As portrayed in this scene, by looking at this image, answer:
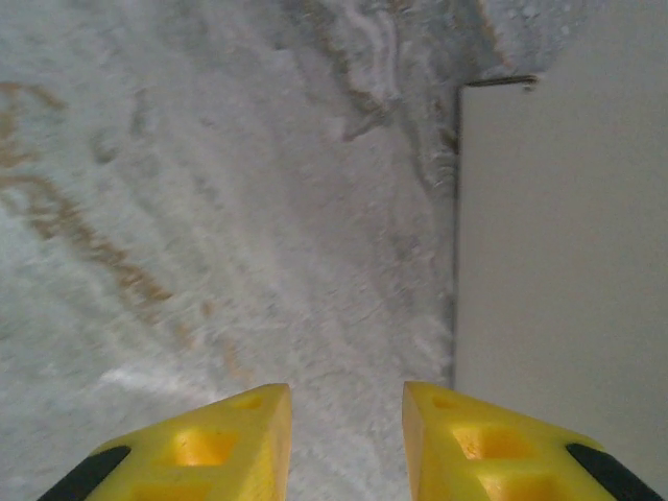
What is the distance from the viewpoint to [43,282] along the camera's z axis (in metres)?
0.091

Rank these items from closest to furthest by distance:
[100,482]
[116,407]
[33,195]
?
[100,482], [33,195], [116,407]

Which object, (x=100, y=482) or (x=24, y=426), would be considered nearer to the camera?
(x=100, y=482)

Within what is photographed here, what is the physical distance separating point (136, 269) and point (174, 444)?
49mm

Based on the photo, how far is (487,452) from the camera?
71mm

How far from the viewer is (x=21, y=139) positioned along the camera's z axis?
0.083 m

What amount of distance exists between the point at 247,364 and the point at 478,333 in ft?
0.291

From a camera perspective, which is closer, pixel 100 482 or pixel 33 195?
pixel 100 482

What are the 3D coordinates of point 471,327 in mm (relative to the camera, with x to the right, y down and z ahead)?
(52, 30, 161)

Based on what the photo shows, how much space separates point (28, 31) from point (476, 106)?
123 millimetres

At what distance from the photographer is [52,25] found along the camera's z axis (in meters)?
0.081

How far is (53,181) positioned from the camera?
0.088 m

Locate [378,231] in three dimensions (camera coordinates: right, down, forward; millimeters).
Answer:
(13, -7, 135)

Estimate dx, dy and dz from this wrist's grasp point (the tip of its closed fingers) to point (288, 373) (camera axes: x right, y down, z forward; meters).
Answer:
(-0.018, 0.004, 0.039)

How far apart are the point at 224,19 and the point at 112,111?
34 millimetres

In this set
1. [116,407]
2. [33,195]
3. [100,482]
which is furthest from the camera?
[116,407]

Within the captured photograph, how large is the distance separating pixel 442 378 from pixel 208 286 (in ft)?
0.359

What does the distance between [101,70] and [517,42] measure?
0.133 metres

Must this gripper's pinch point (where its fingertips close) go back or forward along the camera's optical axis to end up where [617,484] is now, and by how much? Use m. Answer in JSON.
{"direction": "back", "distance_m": 0.040}

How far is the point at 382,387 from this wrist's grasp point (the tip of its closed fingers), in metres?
0.067

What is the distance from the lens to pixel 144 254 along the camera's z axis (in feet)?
0.331

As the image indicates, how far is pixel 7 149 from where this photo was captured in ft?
0.271

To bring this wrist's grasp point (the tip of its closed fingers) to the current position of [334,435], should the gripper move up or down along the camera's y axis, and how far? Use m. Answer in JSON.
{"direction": "down", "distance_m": 0.033}

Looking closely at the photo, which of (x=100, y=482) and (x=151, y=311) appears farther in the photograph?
(x=151, y=311)

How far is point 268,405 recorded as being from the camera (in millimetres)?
77

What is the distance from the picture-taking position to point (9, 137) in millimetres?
82

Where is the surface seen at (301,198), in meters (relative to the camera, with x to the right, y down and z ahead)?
(-0.011, -0.015, 0.119)
